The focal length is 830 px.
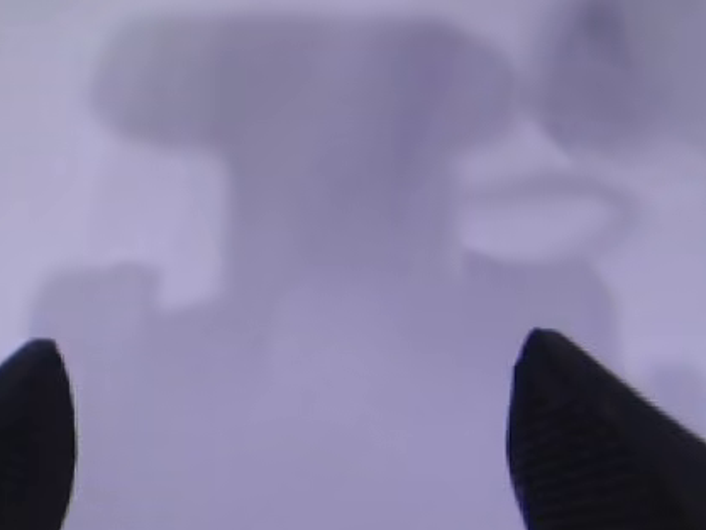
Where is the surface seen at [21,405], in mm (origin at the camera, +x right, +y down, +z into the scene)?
(-39, 17, 98)

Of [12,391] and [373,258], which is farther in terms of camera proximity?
[373,258]

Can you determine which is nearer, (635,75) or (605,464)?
(605,464)

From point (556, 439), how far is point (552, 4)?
0.095m

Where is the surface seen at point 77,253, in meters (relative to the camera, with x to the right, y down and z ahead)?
(-0.049, -0.002, 0.146)

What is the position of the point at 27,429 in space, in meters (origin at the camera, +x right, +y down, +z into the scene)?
(-0.039, 0.020, 0.100)

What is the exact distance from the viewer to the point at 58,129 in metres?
0.158

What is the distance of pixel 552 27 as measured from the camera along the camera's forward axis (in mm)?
162

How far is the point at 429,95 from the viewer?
15.7cm

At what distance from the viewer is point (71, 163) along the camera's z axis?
155 mm

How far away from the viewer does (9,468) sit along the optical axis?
95mm

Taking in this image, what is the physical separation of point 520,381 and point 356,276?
0.113 feet

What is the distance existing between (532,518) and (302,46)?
0.097 m

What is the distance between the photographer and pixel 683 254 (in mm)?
140

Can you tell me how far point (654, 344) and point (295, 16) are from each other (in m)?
0.092

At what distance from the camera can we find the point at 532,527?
11.8 cm

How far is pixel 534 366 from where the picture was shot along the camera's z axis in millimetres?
113

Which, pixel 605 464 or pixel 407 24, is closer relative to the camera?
pixel 605 464

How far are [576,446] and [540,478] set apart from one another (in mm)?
14

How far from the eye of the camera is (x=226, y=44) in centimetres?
16.5

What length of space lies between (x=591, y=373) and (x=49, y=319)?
0.291ft
